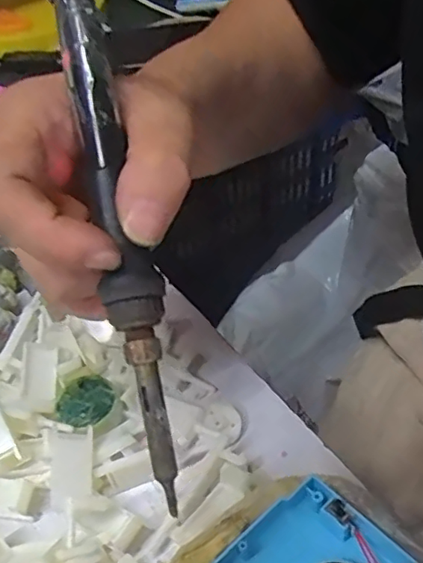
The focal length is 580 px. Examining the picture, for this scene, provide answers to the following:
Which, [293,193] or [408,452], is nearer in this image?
[408,452]

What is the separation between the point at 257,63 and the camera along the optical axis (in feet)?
1.093

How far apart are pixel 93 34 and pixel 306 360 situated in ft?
1.953

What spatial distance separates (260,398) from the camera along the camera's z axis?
1.009 ft

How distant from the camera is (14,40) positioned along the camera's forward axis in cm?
64.7

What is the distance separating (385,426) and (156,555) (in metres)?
0.185

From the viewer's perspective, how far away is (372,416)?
38.9 cm

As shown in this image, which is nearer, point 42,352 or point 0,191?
point 0,191

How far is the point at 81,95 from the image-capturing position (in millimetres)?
212

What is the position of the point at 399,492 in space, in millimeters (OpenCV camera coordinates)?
(113, 127, 333)

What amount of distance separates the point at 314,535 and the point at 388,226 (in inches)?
20.50

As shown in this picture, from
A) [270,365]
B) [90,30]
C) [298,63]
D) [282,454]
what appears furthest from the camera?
[270,365]

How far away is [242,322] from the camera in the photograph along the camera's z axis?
72.2 centimetres

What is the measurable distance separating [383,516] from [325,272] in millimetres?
581

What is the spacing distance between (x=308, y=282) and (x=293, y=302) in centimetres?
3.8

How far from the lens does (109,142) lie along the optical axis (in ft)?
0.687

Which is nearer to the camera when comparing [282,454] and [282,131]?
[282,454]

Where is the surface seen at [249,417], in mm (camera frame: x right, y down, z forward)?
(20, 71, 298)

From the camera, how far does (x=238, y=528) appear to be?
0.215 meters

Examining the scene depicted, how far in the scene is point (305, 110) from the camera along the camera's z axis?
1.297 ft

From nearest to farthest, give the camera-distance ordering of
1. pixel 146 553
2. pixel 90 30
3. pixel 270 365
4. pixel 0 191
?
1. pixel 0 191
2. pixel 90 30
3. pixel 146 553
4. pixel 270 365

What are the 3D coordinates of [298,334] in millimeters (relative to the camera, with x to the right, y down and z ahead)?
(114, 70, 756)

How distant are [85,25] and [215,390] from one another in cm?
18.2
